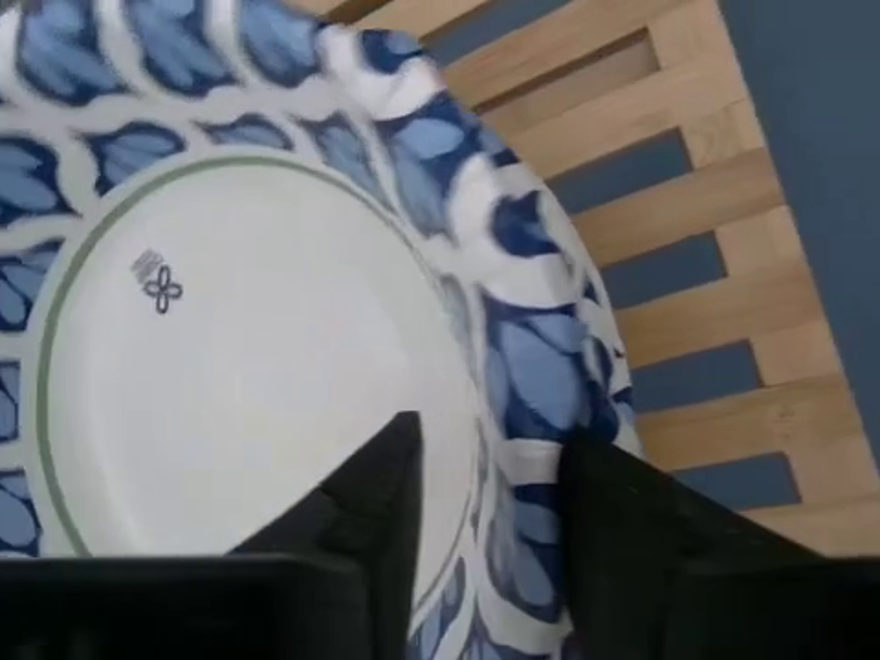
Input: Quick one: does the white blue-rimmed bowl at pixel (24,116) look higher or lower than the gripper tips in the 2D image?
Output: higher
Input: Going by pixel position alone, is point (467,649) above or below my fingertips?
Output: below
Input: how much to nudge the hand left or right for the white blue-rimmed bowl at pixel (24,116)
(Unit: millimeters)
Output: left 106 mm
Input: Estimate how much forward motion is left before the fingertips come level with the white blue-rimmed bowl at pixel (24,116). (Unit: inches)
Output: ~2.1 in
